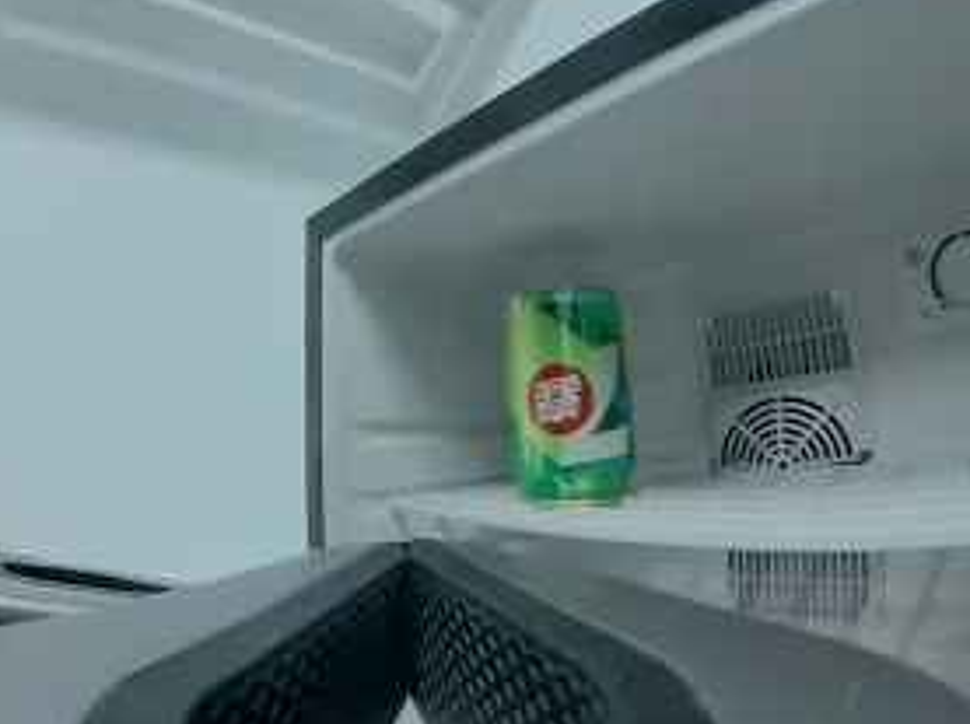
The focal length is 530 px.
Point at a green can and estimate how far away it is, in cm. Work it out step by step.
Location: (565, 337)
Edge pixels: (509, 400), (627, 390)
Size in pixels = sqrt((627 - 509)^2 + (400 - 390)^2) = 118 px
Real size ≈ 5.9 cm
Depth = focal length * real size / size in pixels = 530 * 5.9 / 118 = 26.5 cm
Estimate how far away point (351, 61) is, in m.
1.187
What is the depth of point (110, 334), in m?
0.757
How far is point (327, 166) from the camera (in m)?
1.079
